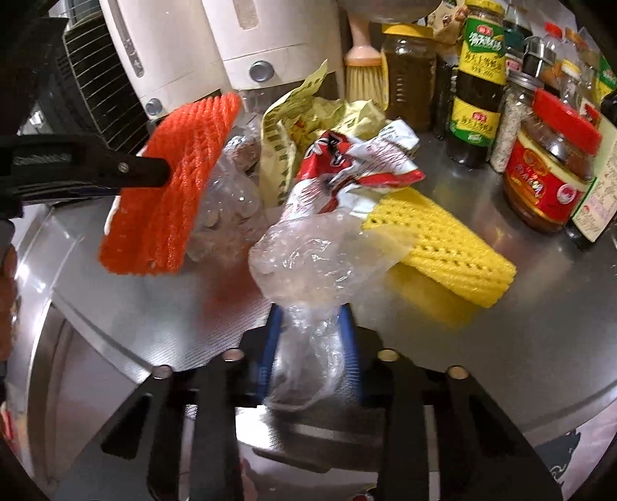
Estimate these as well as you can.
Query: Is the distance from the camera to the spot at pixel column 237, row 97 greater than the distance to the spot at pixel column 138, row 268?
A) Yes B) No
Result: A)
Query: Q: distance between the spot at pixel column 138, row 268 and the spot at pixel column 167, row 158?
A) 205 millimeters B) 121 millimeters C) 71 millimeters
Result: C)
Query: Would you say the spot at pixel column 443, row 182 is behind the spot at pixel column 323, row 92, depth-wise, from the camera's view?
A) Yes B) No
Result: B)
